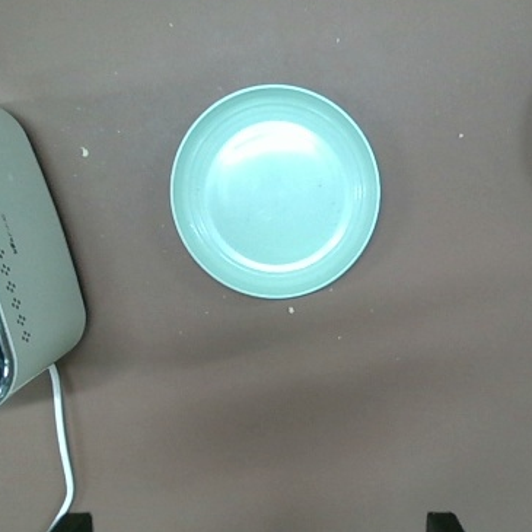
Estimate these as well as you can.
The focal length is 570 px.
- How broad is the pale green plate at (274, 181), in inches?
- Approximately 7.8 in.
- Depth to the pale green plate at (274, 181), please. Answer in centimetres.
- Estimated at 54.9 cm.
